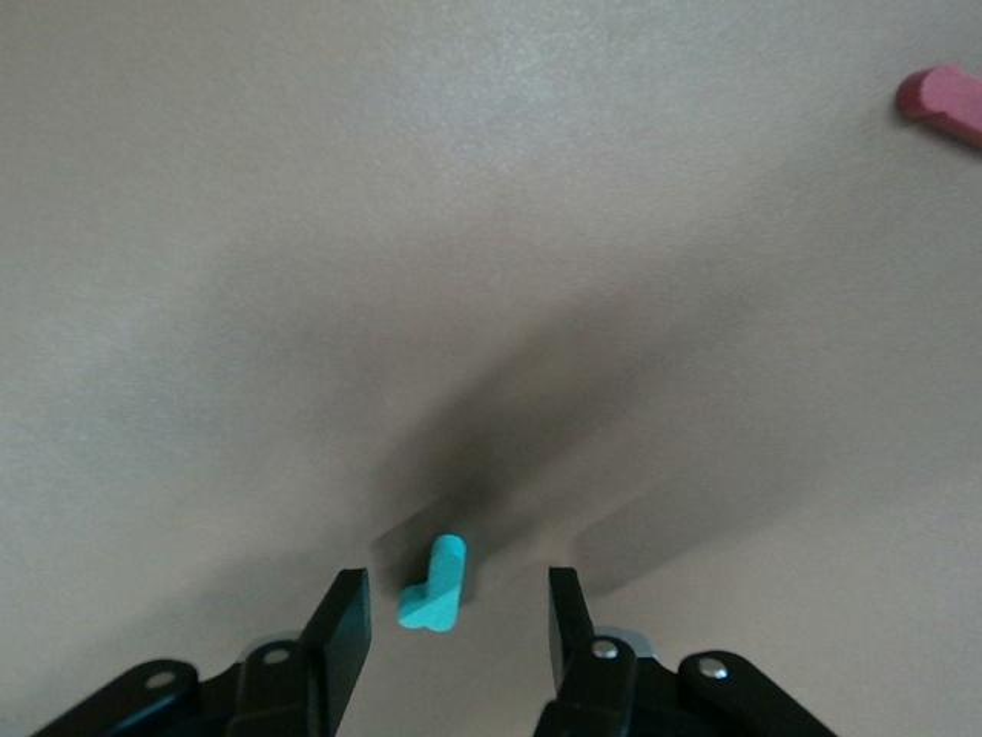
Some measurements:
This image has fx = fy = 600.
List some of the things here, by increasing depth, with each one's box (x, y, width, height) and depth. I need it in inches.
1. pink block: [896, 64, 86, 83]; 4.9 in
2. cyan plastic piece: [399, 534, 67, 99]; 6.1 in

